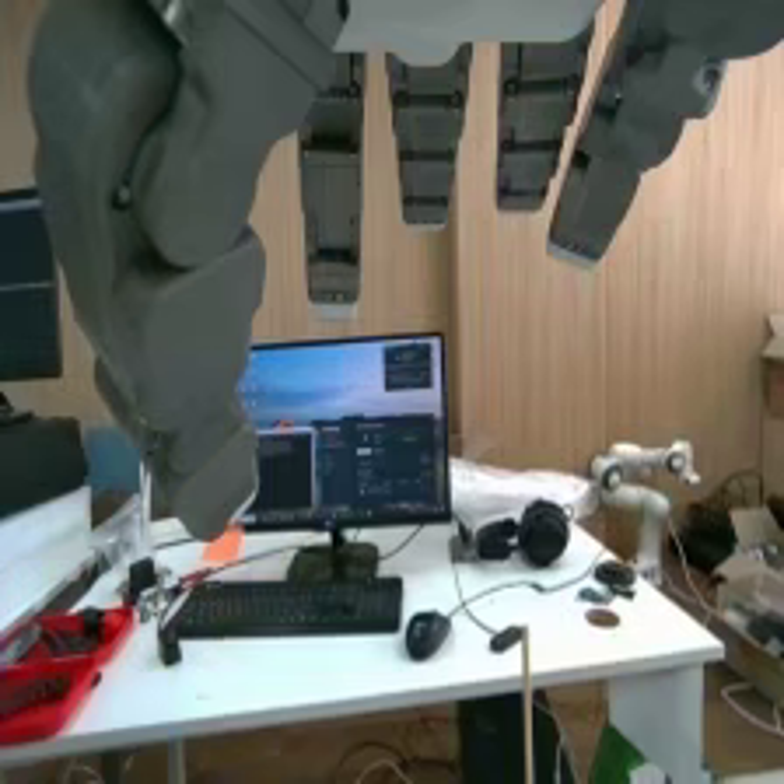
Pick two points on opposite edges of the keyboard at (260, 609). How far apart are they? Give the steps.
Actual size ~ 43.3 cm
Edges: (179, 611), (400, 606)
Size in the image = sqrt((400 - 179)**2 + (611 - 606)**2) = 221 px
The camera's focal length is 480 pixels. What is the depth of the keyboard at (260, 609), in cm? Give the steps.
Depth = focal length * actual size / size in the image = 480 * 43.3 / 221 = 94.0 cm
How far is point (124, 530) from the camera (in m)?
1.107
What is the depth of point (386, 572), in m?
1.064
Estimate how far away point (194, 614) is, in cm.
92.0
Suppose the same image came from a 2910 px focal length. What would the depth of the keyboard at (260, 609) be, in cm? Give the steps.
Depth = focal length * actual size / size in the image = 2910 * 43.3 / 221 = 570.1 cm
